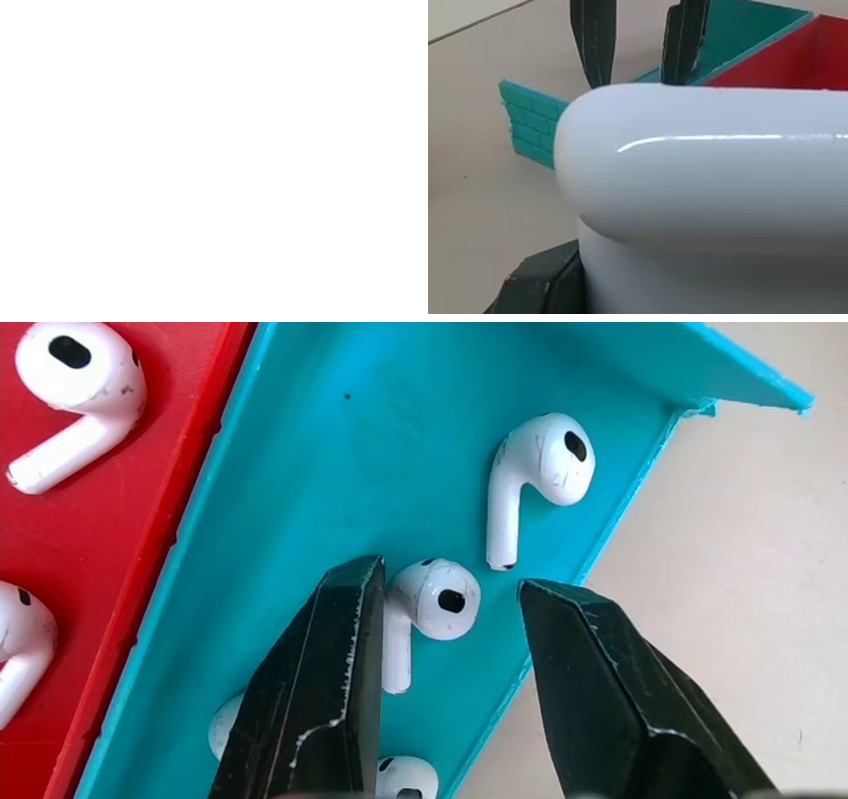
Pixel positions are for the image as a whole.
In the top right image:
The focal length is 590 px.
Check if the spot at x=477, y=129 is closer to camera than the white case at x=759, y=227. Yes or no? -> no
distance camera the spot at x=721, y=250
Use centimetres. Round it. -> around 7 cm
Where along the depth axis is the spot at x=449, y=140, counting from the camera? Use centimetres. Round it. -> around 27 cm
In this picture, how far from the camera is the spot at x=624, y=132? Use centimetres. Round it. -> around 7 cm
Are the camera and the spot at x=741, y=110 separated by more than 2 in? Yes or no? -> yes
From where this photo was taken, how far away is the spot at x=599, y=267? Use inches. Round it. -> around 3 in
